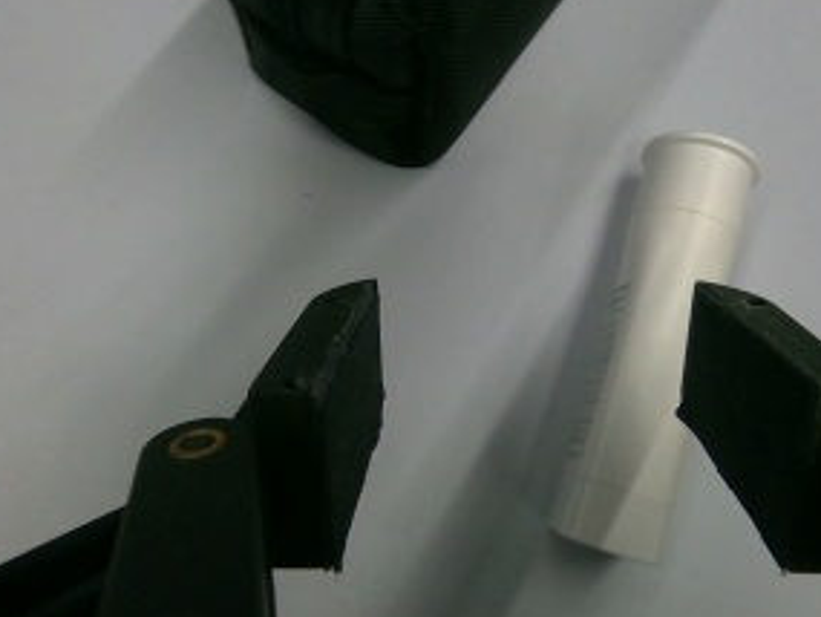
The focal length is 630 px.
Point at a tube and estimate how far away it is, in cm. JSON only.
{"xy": [655, 358], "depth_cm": 12.8}
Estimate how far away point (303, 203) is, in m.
0.15
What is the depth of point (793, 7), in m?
0.18
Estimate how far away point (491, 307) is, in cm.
15.0
